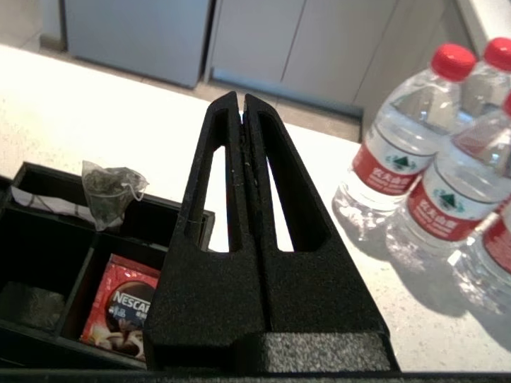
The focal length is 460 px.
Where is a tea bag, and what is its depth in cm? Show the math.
Position in the image: (111, 190)
Endpoints: (105, 229), (116, 167)
Span in pixels = sqrt((116 - 105)^2 + (229 - 167)^2) = 63 px
Actual span ≈ 4.5 cm
Distance = focal length * actual span / span in pixels = 460 * 4.5 / 63 = 32.9 cm
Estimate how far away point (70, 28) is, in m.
2.09
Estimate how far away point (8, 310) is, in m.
0.36
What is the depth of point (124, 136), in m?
0.52
